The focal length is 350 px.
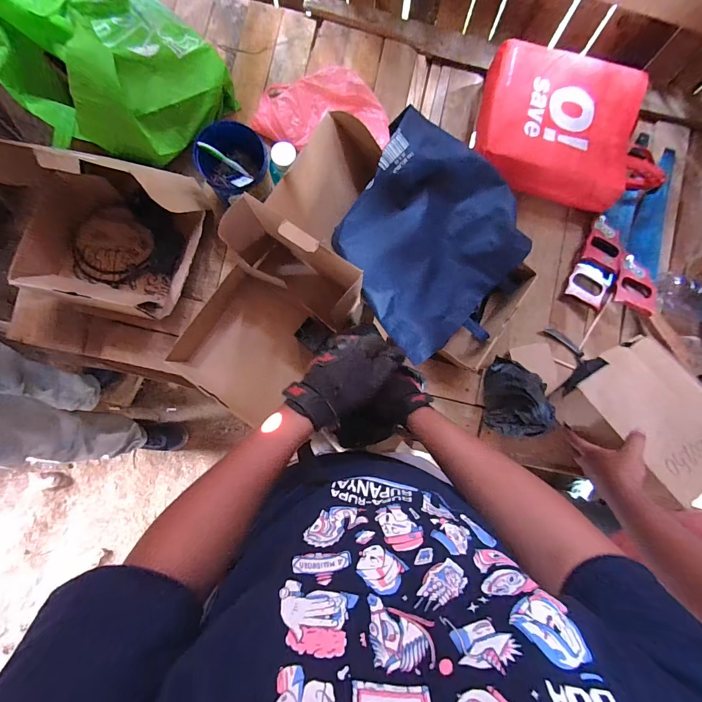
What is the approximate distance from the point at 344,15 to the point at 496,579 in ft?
3.943

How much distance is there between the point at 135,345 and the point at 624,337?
1.188 metres

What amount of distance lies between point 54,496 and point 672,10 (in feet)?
7.914

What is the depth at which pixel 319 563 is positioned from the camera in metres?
0.267

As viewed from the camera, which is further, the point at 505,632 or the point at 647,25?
the point at 647,25

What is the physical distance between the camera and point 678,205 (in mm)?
913

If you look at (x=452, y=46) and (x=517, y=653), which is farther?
(x=452, y=46)

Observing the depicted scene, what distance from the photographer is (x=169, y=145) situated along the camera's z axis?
2.535 ft

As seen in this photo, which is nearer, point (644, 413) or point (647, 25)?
point (644, 413)

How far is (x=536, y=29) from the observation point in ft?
3.120

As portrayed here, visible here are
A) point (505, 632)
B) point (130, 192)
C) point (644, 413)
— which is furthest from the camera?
point (130, 192)

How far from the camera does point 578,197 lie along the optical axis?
81.8 cm

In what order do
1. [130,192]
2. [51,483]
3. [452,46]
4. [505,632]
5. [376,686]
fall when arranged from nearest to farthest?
[376,686] < [505,632] < [130,192] < [452,46] < [51,483]

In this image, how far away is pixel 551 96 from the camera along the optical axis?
802 millimetres

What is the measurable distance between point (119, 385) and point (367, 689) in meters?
1.463

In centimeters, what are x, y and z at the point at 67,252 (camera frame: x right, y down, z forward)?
(-63.9, -22.1, 77.9)

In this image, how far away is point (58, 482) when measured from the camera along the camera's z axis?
4.431ft

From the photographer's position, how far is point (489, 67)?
0.860m

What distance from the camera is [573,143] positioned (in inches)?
31.37

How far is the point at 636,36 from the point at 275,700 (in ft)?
4.719

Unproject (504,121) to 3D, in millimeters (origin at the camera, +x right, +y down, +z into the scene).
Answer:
(351, -523, 788)

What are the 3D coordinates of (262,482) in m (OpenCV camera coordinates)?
(-0.098, 0.145, 0.382)

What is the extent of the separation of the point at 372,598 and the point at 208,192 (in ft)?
2.917
